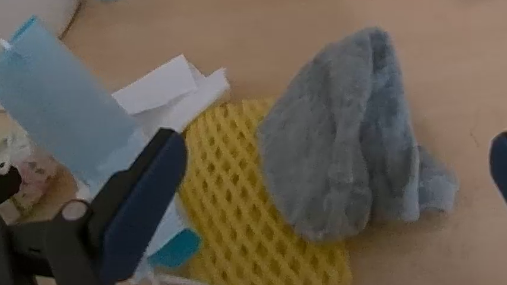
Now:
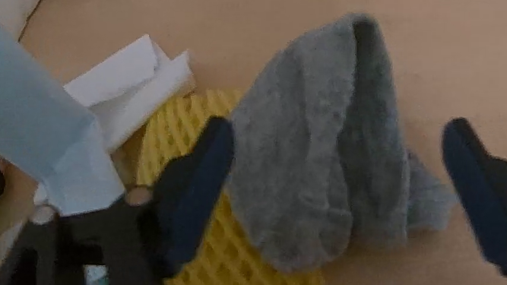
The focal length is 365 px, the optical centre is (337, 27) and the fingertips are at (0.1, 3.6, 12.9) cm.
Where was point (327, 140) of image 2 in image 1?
[351, 127]
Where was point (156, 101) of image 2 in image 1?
[196, 110]
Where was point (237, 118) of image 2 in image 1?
[273, 118]
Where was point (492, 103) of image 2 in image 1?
[492, 101]
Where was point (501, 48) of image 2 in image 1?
[499, 58]
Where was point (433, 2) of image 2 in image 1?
[437, 21]
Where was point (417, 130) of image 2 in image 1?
[426, 127]
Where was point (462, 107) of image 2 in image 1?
[464, 106]
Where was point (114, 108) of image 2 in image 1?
[156, 116]
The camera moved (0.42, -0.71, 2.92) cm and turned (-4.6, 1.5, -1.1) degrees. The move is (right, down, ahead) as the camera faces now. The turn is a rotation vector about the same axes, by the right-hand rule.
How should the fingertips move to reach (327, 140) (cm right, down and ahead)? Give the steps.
Match in image 1: (351, 127)
Lens distortion: small
Corrected for the turn = (351, 127) rotated by (4.6, -1.5, 1.1) degrees = (340, 96)
Shift in y = 96 - 140 = -44 px
Pixels from centre = 96 - 27 = 69 px
Depth = (focal length * move down - pixels from centre * move ahead) / shift = (365 * (-0.71) - 69 * 2.92) / (-44) = (-259.15 - 201.48) / (-44) = -460.63 / (-44) = 10.5 cm
Right of the camera = (x - centre x) * depth / focal length = (327 - 337) * 10.5 / 365 = -0.3 cm
Down from the camera = (y - centre y) * depth / focal length = (140 - 27) * 10.5 / 365 = 3.3 cm
Offset = (right, down, depth) - fingertips = (-0.3, 3.3, 10.5) - (0.1, 3.6, 12.9) = (-0.4, -0.3, -2.4) cm
Between the fingers? yes
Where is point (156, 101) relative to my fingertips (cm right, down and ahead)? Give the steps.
Match in image 1: (196, 110)
Lens distortion: too large to triangulate
Estimated depth: about 15.6 cm
Right of the camera: about -8.6 cm
Down from the camera: about 3.5 cm
Offset = (right, down, depth) - fingertips = (-8.6, 3.5, 15.6) - (0.1, 3.6, 12.9) = (-8.7, -0.1, 2.7) cm
Between the fingers? no
